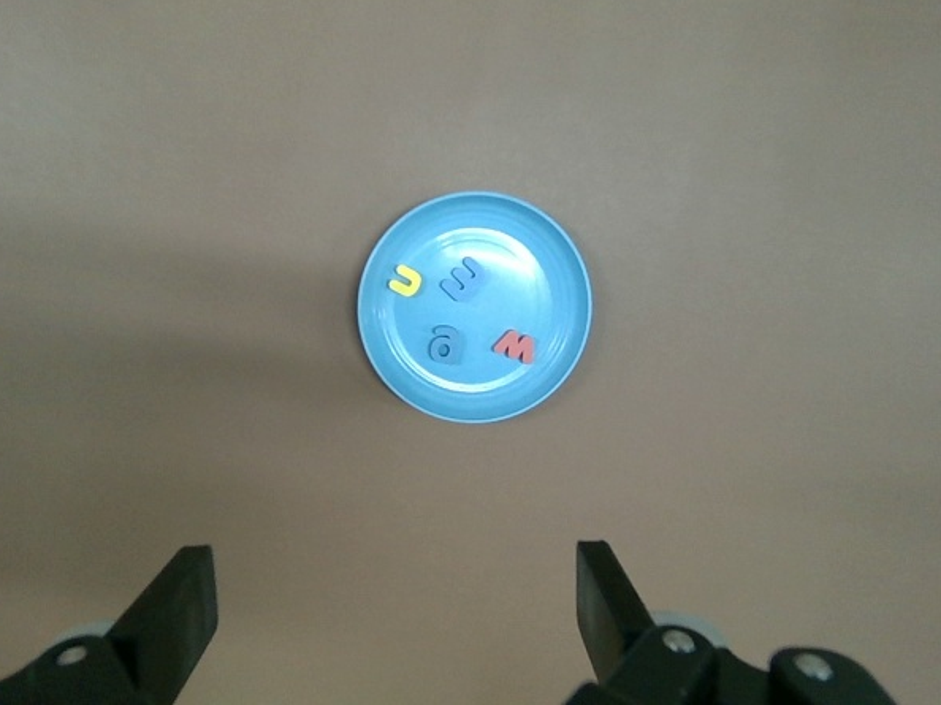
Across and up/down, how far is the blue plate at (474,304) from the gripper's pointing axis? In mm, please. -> The gripper should go 46 mm to the right and 36 mm up.
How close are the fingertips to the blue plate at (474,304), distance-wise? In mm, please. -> About 382 mm straight-line.
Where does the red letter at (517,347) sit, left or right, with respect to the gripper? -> Easy: right.
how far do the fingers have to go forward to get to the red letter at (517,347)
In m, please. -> Estimated 0.377 m.
